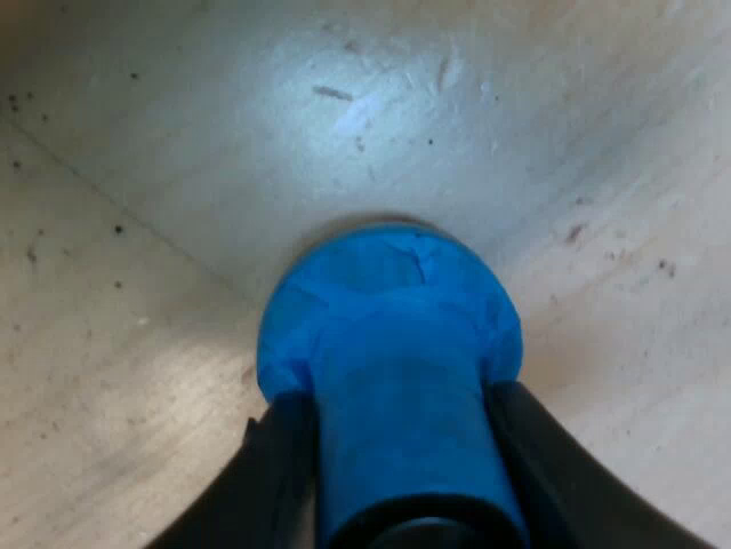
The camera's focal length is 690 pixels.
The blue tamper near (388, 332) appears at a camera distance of 0.109 meters.
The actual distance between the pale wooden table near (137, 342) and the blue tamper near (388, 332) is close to 0.054 meters.
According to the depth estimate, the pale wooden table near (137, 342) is 0.134 meters from the camera.
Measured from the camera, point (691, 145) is 0.143 meters away.
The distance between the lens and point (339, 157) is 0.130 meters.
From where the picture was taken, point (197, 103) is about 0.122 meters away.
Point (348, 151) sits 0.130 meters from the camera.
